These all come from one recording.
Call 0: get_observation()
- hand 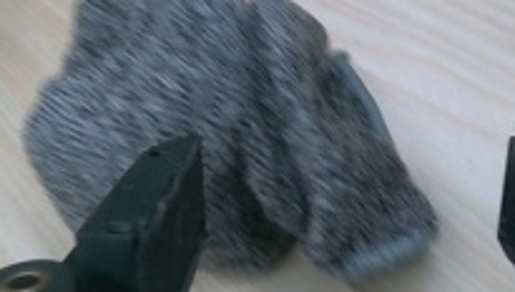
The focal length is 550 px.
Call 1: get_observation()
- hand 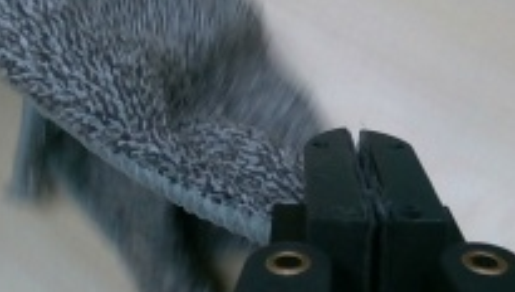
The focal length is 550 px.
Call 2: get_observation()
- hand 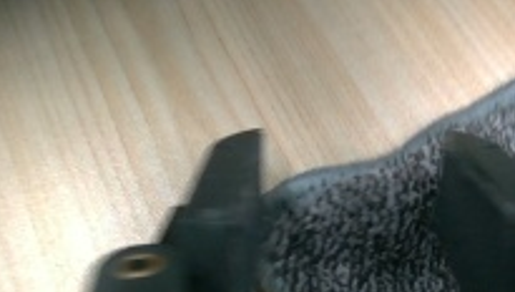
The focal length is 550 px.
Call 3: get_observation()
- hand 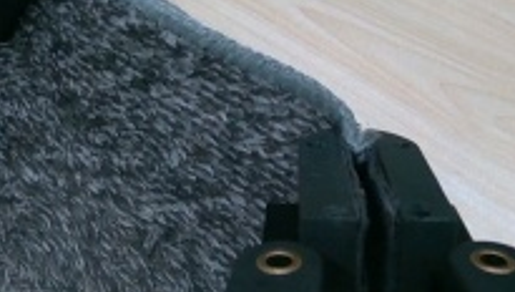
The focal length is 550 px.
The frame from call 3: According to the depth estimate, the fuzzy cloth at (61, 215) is 13 centimetres from the camera.
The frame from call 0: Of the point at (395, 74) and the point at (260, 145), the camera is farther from the point at (395, 74).
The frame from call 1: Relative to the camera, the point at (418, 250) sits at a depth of 8 centimetres.
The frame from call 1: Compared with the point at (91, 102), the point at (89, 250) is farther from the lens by 6 centimetres.
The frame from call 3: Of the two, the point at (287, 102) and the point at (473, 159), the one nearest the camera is the point at (287, 102).
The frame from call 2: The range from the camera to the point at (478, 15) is 14 centimetres.
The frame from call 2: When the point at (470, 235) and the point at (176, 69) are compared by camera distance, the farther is the point at (176, 69).
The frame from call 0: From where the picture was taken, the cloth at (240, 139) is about 16 centimetres away.
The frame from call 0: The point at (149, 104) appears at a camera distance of 17 centimetres.
